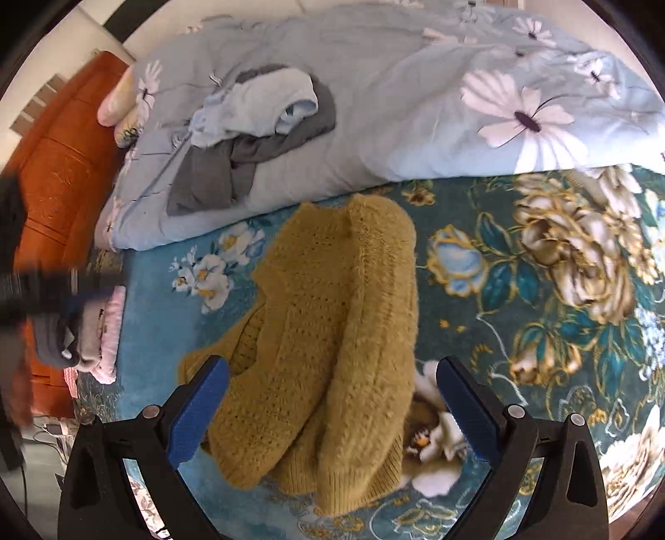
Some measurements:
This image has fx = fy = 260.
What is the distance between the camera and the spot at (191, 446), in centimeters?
About 6.6 centimeters.
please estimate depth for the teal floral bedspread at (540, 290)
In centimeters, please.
About 21.4 centimeters.
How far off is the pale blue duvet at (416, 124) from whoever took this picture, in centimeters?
About 26.4 centimeters.
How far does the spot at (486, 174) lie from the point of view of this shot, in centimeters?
About 26.4 centimeters.
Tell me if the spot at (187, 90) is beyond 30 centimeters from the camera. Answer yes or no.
Yes.
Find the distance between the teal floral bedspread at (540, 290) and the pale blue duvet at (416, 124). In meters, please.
About 0.249 meters.
